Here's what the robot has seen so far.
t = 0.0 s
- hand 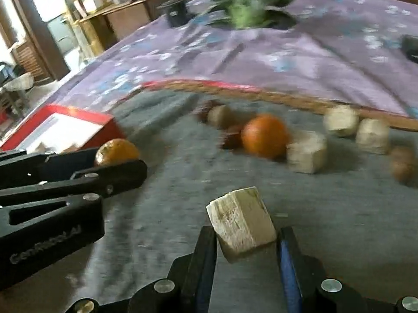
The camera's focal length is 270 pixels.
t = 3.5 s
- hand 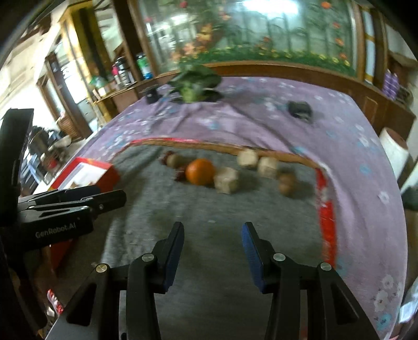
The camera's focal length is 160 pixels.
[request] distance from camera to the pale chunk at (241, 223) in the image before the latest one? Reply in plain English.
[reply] 11.0 centimeters from the camera.
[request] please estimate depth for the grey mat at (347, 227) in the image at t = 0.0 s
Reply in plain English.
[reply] The depth is 15.9 centimeters.
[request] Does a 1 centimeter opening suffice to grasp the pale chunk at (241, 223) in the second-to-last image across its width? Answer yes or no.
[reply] No.
